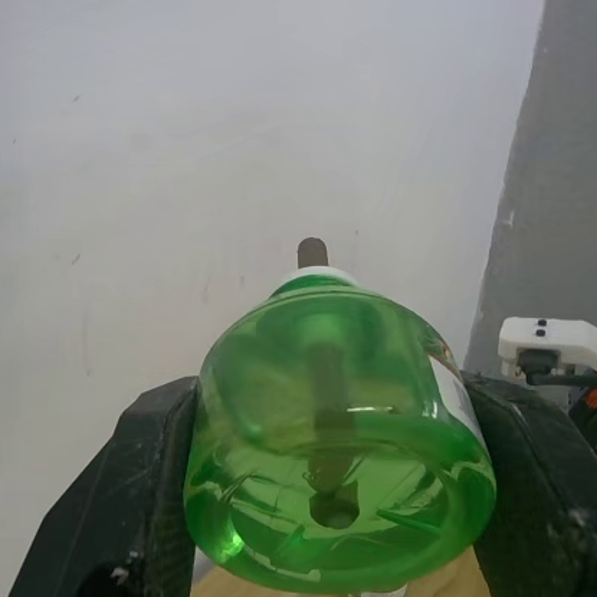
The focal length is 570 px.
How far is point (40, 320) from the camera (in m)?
0.224
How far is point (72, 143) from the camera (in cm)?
21.5
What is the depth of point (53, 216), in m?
0.217
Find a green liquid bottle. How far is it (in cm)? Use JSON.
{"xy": [341, 474], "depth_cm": 7.3}
